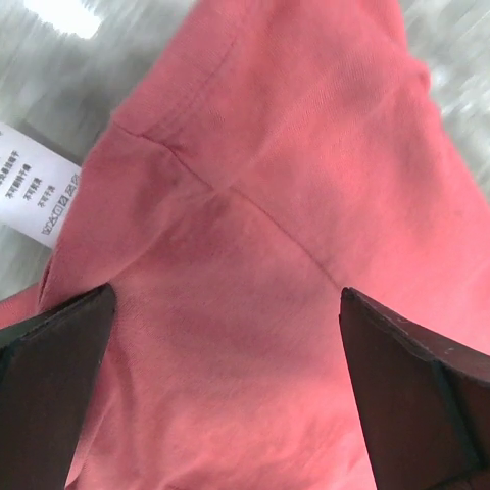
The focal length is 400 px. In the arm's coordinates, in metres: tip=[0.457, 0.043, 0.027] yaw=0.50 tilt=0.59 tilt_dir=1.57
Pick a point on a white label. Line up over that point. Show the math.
White label: at (12, 181)
Spot straight below the gripper: (218, 285)
Offset right in the picture ≈ -0.066 m
Offset up in the picture ≈ 0.043 m
Picture right, in the arm's axes = (cos(yaw), sin(yaw)) = (cos(0.50), sin(0.50)) = (0.878, 0.479)
Picture up, in the arm's axes = (-sin(yaw), cos(yaw)) = (-0.479, 0.878)
Move = offset right · picture right + offset up · picture up = -0.066 · (0.878, 0.479) + 0.043 · (-0.479, 0.878) = (-0.079, 0.006) m
New position = tip + move = (0.457, 0.043) + (-0.079, 0.006) = (0.378, 0.049) m
Distance to move = √((-0.079)² + 0.006²) = 0.079 m
Lined up to begin with (within 0.02 m)? 0.079 ≥ 0.02, so no
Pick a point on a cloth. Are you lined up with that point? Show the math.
Cloth: at (278, 168)
Spot straight below the gripper: (218, 285)
Offset right in the picture ≈ 0.023 m
Offset up in the picture ≈ 0.044 m
Picture right, in the arm's axes = (cos(yaw), sin(yaw)) = (cos(0.50), sin(0.50)) = (0.878, 0.479)
Picture up, in the arm's axes = (-sin(yaw), cos(yaw)) = (-0.479, 0.878)
Move = offset right · picture right + offset up · picture up = 0.023 · (0.878, 0.479) + 0.044 · (-0.479, 0.878) = (-0.001, 0.050) m
New position = tip + move = (0.457, 0.043) + (-0.001, 0.050) = (0.456, 0.093) m
Distance to move = √((-0.001)² + 0.050²) = 0.050 m
Lined up (within 0.02 m)? 0.050 ≥ 0.02, so no
